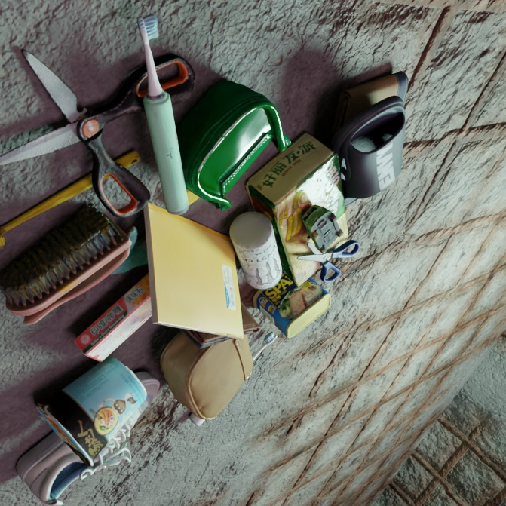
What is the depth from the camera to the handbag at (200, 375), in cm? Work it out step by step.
Opposite edges: (159, 365), (253, 365)
Real size across the view ≈ 14.4 cm
Apparent size = 253 − 159 = 94 px
Focal length ≈ 690 px
Depth = focal length × real size ÷ apparent size = 690 × 14.4 ÷ 94 = 105.7 cm
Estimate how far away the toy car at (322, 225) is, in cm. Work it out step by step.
Opposite edges: (307, 209), (332, 245)
Real size across the view ≈ 6.1 cm
Apparent size = √((332 − 307)² + (245 − 209)²) = 44 px
Depth = focal length × real size ÷ apparent size = 690 × 6.1 ÷ 44 = 95.7 cm
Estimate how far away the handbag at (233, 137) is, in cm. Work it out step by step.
Opposite edges: (270, 101), (187, 189)
Real size across the view ≈ 13.6 cm
Apparent size = √((270 − 187)² + (189 − 101)²) = 121 px
Depth = focal length × real size ÷ apparent size = 690 × 13.6 ÷ 121 = 77.6 cm
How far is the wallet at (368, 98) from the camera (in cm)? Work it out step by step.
Opposite edges: (335, 114), (408, 79)
Real size across the view ≈ 11.2 cm
Apparent size = √((408 − 335)² + (114 − 79)²) = 81 px
Depth = focal length × real size ÷ apparent size = 690 × 11.2 ÷ 81 = 95.4 cm
